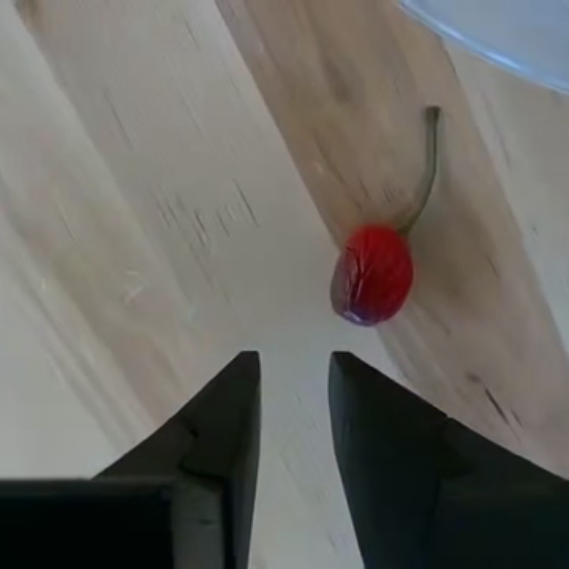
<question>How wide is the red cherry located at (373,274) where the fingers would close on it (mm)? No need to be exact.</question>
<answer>20 mm</answer>
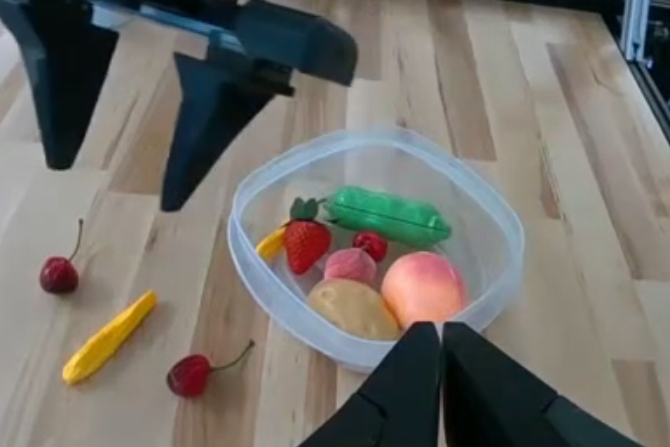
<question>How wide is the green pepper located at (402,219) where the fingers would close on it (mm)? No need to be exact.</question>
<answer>30 mm</answer>
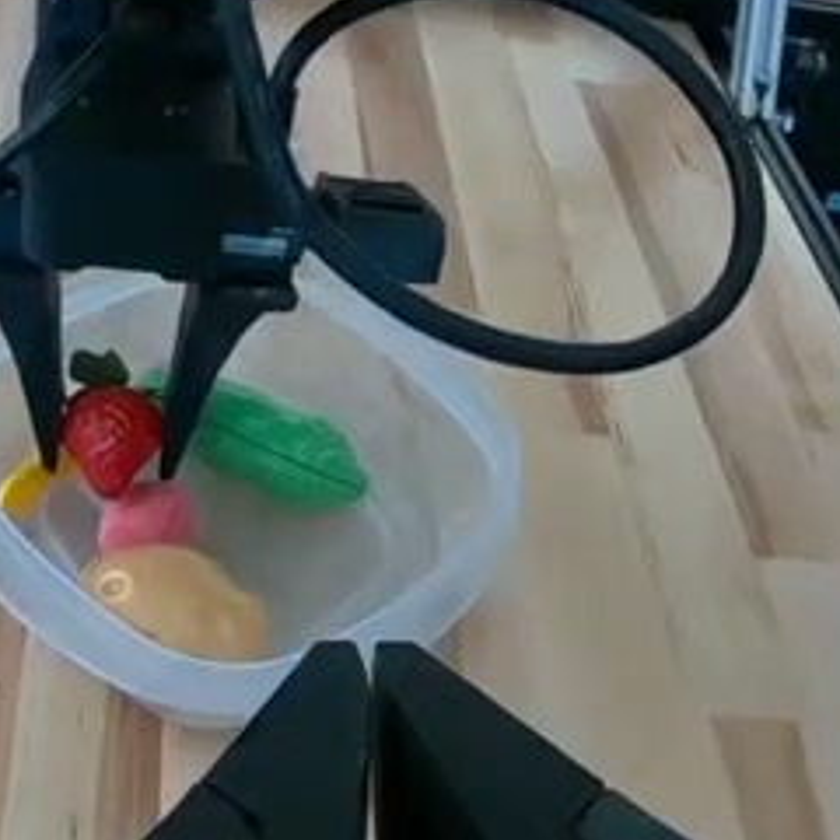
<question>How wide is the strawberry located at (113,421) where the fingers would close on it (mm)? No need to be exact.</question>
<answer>30 mm</answer>
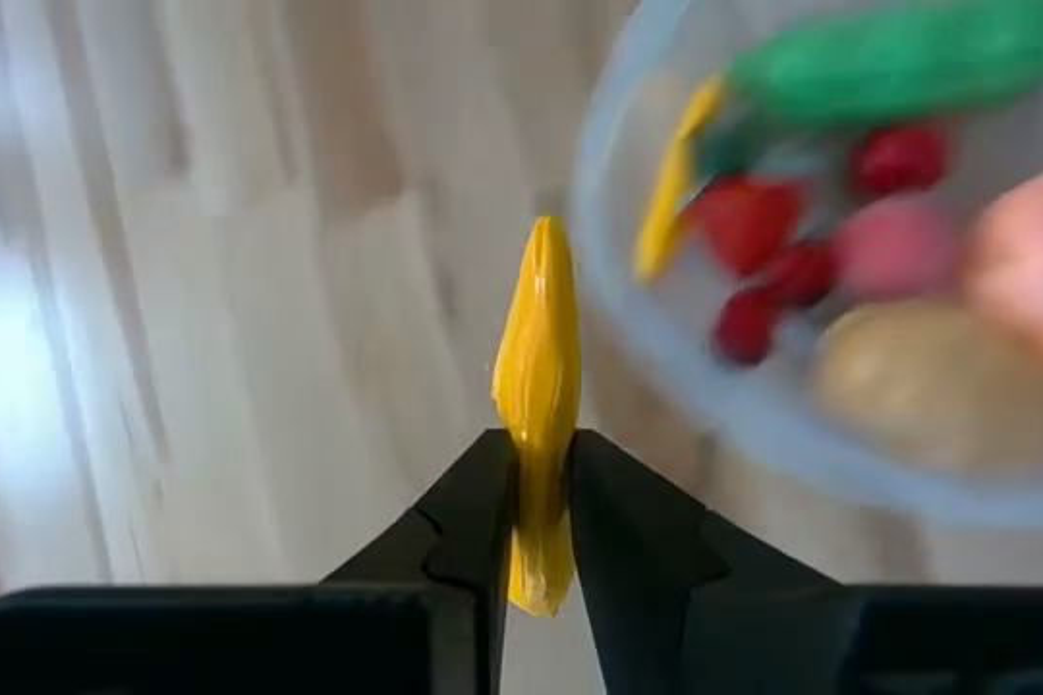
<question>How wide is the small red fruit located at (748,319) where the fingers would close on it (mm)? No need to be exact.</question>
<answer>14 mm</answer>
